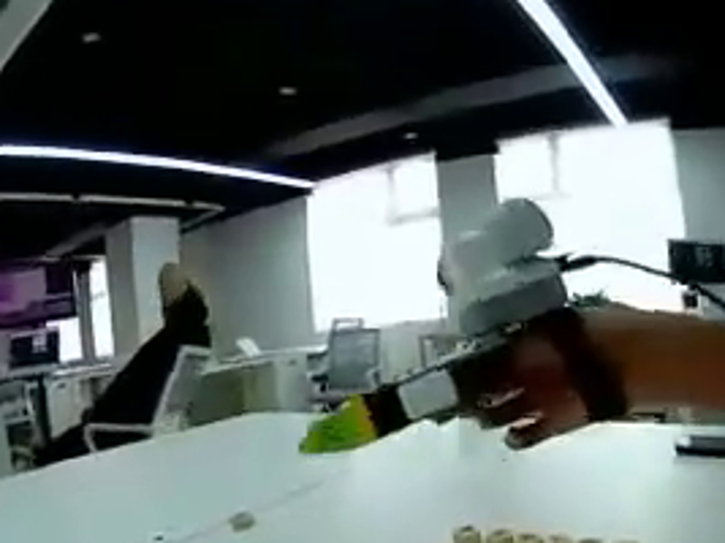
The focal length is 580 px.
**Question:** Is point (411, 259) more than 10m from where the picture was taken?
**Answer:** no

**Question:** Point (17, 370) is how far from the camera in meters?
**Answer:** 3.00m

**Question:** depth from camera for point (215, 261)
I need it in meters.
**Answer:** 7.09m

**Question:** please estimate depth for point (579, 145)
I need it in meters.
**Answer:** 4.82m

**Question:** What's the depth of point (346, 150) in this frame in meters?
**Answer:** 5.90m

**Question:** Say the depth of point (422, 286). I need it in meters.
**Answer:** 5.63m

**Question:** So is point (718, 180) further from the camera than 3m, would you say?
**Answer:** yes

**Question:** How far from point (579, 145) is point (411, 259) in meters?
**Answer:** 2.00m

